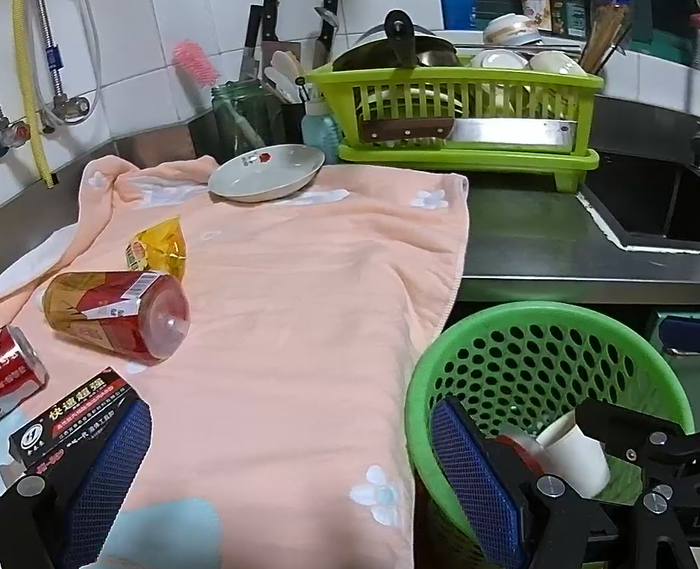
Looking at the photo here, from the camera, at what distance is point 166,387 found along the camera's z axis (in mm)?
290

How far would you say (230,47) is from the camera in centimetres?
75.2

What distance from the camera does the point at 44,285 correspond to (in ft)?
1.392

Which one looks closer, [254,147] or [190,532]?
[190,532]

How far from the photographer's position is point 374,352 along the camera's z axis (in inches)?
12.25

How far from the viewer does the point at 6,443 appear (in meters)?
0.232

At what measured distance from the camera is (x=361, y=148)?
559mm

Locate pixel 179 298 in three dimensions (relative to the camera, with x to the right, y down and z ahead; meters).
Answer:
(-0.145, 0.011, 0.329)

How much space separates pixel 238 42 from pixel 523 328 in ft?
2.541

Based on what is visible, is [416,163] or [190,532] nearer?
[190,532]

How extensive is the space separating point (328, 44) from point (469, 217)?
1.628ft

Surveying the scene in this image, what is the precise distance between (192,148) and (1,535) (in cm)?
69.5

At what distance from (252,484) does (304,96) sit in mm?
640

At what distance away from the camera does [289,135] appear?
0.730 meters

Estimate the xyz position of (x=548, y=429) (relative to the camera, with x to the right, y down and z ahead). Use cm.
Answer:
(22.9, 15.9, 40.5)

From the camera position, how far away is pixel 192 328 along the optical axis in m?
0.349

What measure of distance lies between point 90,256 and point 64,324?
0.692 feet

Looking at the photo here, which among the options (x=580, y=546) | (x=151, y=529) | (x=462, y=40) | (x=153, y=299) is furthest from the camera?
(x=462, y=40)

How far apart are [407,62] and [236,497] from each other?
1.548ft

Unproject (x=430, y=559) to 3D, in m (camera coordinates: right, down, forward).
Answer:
(0.107, 0.319, 0.400)

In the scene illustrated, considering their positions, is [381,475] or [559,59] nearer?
[381,475]

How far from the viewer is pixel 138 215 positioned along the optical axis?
23.24 inches

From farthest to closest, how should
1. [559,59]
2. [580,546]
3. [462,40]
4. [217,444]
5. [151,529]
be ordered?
1. [462,40]
2. [559,59]
3. [217,444]
4. [151,529]
5. [580,546]
